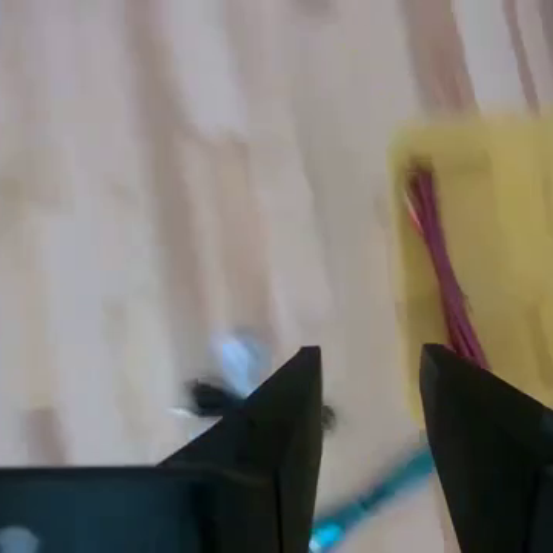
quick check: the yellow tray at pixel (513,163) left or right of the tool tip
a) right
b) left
a) right
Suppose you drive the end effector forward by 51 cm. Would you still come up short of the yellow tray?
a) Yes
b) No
b) No
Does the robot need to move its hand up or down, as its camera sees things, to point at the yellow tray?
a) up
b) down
a) up
